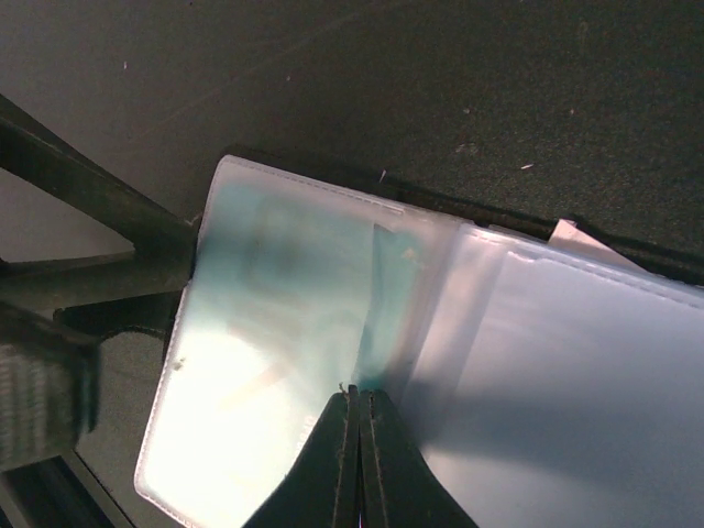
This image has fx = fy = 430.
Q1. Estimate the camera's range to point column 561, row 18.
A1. ~8.2 cm

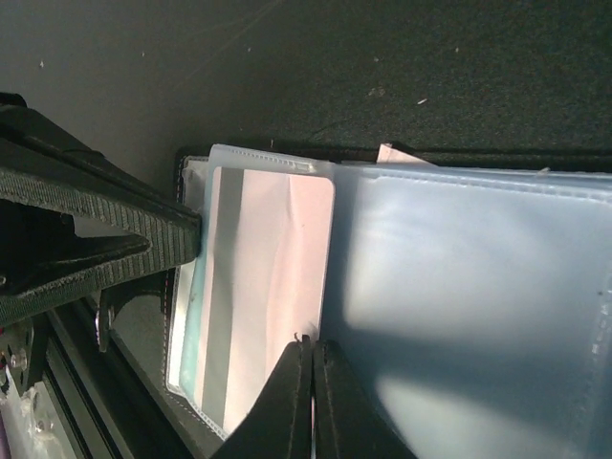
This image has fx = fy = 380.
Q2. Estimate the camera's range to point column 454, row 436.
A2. ~7.4 cm

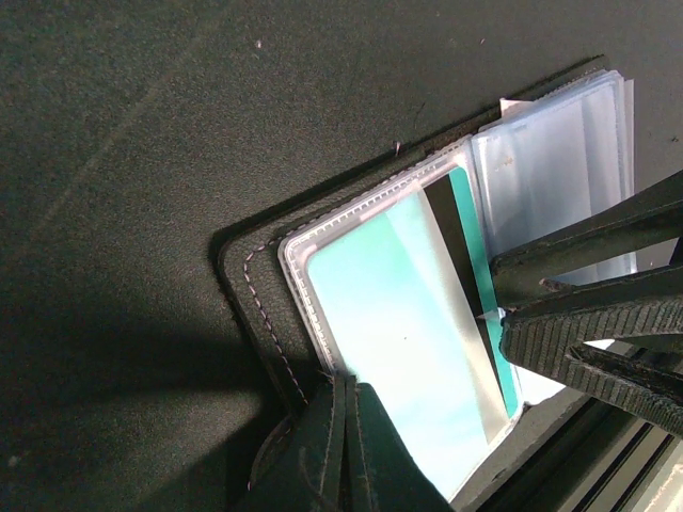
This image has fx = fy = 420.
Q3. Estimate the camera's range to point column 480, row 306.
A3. ~12.0 cm

